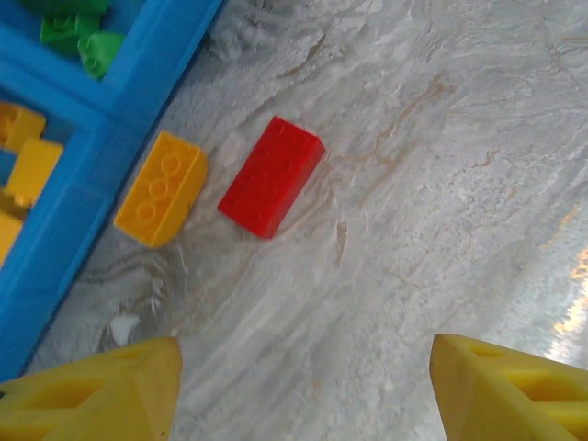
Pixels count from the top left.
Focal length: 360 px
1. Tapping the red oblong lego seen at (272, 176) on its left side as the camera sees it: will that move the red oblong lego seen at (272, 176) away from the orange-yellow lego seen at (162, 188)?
Yes.
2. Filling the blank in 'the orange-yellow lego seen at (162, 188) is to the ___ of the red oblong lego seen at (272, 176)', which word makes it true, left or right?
Left.
